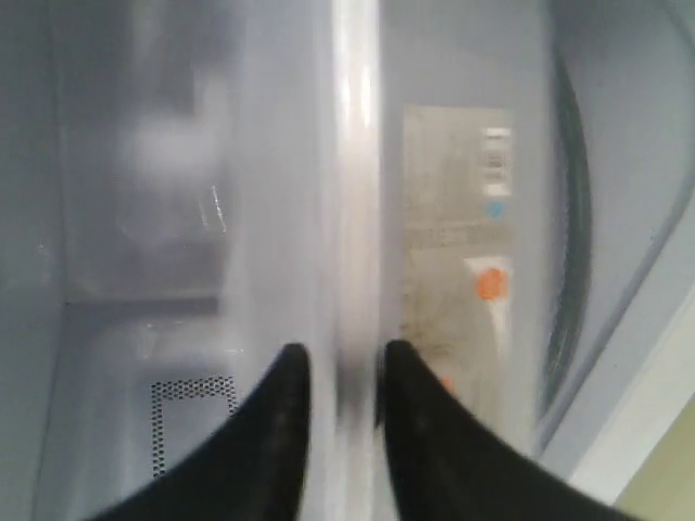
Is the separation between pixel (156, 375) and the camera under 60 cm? yes
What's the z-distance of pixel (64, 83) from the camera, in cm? approx. 29.8 cm
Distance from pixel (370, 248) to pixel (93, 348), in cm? approx. 27.0 cm
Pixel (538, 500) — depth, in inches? approx. 2.5 in
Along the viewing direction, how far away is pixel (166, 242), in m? approx. 0.324 m
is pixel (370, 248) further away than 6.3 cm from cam yes
